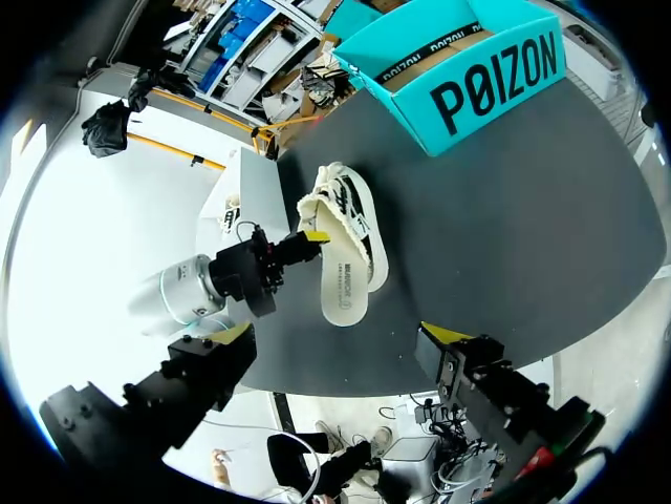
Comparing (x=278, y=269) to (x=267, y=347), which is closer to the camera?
(x=278, y=269)

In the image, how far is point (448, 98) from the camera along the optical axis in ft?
0.711

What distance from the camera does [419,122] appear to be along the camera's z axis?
25.3 cm

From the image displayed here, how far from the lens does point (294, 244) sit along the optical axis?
0.336m

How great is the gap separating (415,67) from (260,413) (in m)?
2.146

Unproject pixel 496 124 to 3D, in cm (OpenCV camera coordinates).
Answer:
(26.7, -21.1, 25.3)

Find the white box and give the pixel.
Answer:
[238,206]

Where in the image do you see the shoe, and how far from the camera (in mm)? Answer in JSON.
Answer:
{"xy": [351, 258], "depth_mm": 333}

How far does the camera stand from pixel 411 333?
0.307 metres

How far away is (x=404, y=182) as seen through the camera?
36.1 centimetres

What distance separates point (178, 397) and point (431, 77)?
0.334 m

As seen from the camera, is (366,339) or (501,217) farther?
(366,339)

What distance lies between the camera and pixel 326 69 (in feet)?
4.290

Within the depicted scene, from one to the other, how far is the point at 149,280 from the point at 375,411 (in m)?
1.335

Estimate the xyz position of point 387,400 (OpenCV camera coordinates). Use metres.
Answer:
(0.285, 0.861, 1.031)

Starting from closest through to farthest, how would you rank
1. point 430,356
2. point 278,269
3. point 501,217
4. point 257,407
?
point 430,356 → point 501,217 → point 278,269 → point 257,407

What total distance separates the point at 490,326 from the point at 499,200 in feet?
0.583

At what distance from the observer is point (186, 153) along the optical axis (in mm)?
1114

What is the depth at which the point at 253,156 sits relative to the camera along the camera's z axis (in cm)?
58.2
